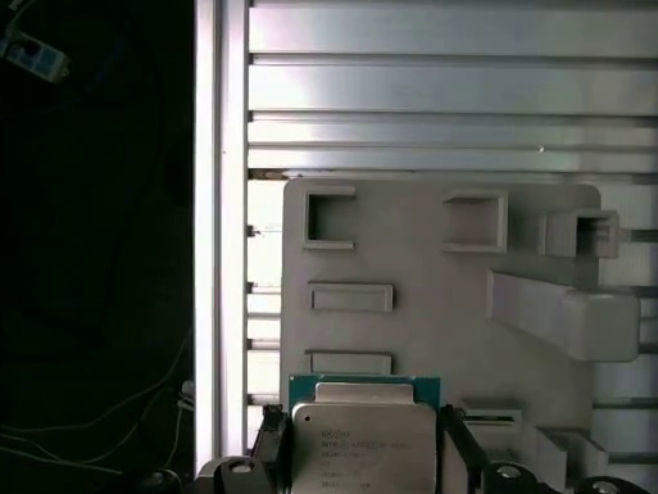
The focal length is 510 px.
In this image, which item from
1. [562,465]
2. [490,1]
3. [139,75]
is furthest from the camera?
[139,75]

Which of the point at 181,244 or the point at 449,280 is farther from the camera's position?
the point at 181,244

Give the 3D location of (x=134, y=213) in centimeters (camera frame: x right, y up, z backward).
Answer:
(-45.6, 7.8, -118.5)

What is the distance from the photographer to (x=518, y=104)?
0.352 m

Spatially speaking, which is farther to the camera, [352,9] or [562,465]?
[352,9]

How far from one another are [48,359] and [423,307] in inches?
45.05

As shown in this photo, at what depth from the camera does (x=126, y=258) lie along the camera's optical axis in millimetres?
1187

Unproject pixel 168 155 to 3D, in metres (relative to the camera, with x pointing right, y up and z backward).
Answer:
(-0.373, 0.212, -1.183)

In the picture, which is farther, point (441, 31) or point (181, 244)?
point (181, 244)

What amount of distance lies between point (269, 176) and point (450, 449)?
26.1cm

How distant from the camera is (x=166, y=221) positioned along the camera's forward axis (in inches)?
46.69

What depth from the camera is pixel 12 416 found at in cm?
120.5

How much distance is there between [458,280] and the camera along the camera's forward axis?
34.9cm

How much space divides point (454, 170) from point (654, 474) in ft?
0.854

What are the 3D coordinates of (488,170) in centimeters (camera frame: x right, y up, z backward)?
(11.1, 5.4, -35.5)

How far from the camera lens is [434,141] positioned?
354mm

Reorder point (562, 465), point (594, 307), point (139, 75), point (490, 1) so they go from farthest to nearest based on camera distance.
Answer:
point (139, 75), point (490, 1), point (562, 465), point (594, 307)

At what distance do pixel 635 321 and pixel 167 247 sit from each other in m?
1.101

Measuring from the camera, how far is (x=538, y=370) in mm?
350

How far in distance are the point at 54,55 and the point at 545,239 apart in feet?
4.007

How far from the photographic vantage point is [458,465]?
0.123 meters

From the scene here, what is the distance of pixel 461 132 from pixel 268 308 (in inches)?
7.15

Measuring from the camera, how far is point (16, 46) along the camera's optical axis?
3.845ft
